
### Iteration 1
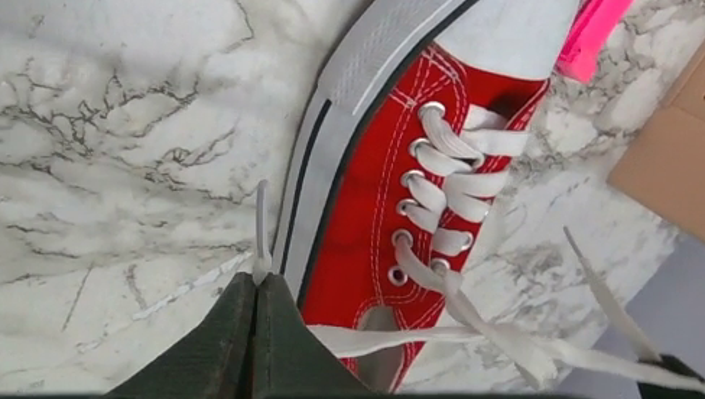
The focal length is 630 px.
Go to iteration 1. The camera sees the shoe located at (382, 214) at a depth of 0.260 m.
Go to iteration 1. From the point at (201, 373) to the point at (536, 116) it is 0.310 m.

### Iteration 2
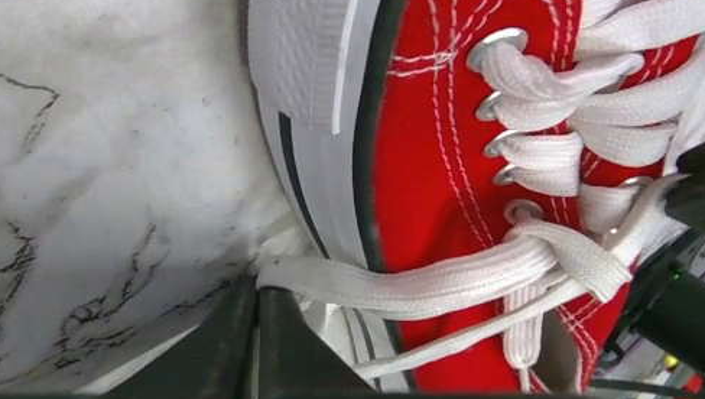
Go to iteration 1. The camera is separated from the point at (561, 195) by 0.448 m.
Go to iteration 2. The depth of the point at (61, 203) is 0.101 m.
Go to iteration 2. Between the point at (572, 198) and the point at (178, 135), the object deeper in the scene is the point at (572, 198).
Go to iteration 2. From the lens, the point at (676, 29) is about 0.112 m away.
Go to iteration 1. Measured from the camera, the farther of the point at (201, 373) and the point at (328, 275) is the point at (328, 275).
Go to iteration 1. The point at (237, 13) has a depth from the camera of 0.195 m.
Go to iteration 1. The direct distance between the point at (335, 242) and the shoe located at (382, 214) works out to 0.024 m.
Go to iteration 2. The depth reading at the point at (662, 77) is 0.121 m.
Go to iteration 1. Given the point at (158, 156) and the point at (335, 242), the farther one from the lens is the point at (335, 242).
